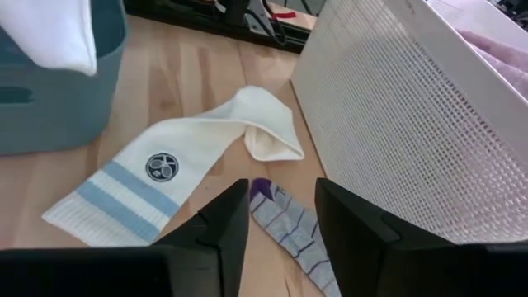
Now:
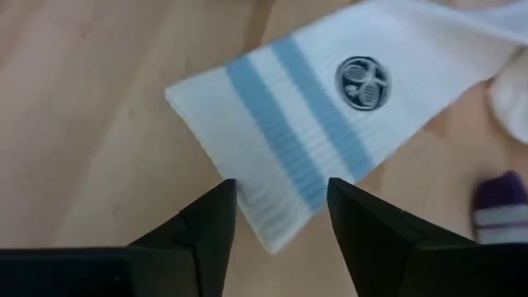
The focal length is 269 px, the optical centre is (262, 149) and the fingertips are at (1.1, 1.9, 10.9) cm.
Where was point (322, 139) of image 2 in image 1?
[144, 204]
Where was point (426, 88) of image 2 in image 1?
[202, 155]
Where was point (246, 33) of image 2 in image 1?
[85, 168]
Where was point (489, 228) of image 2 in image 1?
[254, 211]
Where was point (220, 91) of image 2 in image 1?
[76, 204]
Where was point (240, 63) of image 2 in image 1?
[85, 185]
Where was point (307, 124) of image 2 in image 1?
[134, 201]
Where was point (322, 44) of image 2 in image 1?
[132, 156]
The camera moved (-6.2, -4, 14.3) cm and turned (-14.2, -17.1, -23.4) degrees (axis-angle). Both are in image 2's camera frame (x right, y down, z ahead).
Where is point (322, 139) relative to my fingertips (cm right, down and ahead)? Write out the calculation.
Match in image 1: (144, 204)
Lens distortion: small
With the camera's turn undone = (144, 204) rotated by (14.2, 17.1, 23.4) degrees = (231, 105)
Shift in x = 231 - 322 = -91 px
Pixels from centre = 231 - 262 = -31 px
Depth = (focal length * move right - pixels from centre * move ahead) / shift = (269 * (-6.2) - (-31) * 14.3) / (-91) = (-1667.8 - (-443.3)) / (-91) = -1224.5 / (-91) = 13.5 cm
Right of the camera = (x - centre x) * depth / focal length = (322 - 262) * 13.5 / 269 = 3.0 cm
Down from the camera = (y - centre y) * depth / focal length = (139 - 149) * 13.5 / 269 = -0.5 cm
From the fingertips = (right, down, depth) - fingertips = (3.0, -0.5, 13.5) - (1.1, 1.9, 10.9) = (1.9, -2.4, 2.6) cm
Would closing now pinch that exact spot? no
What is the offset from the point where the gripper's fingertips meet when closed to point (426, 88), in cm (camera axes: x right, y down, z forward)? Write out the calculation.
Match in image 1: (202, 155)
Lens distortion: small
With the camera's turn undone = (202, 155) rotated by (14.2, 17.1, 23.4) degrees = (297, 81)
Shift in x = 297 - 426 = -129 px
Pixels from centre = 297 - 262 = 35 px
Depth = (focal length * move right - pixels from centre * move ahead) / shift = (269 * (-6.2) - 35 * 14.3) / (-129) = (-1667.8 - 500.5) / (-129) = -2168.3 / (-129) = 16.8 cm
Right of the camera ~ 10.4 cm
Down from the camera ~ -3.8 cm
From the fingertips = (right, down, depth) - fingertips = (10.4, -3.8, 16.8) - (1.1, 1.9, 10.9) = (9.3, -5.7, 5.9) cm
Would closing now pinch that exact spot? no
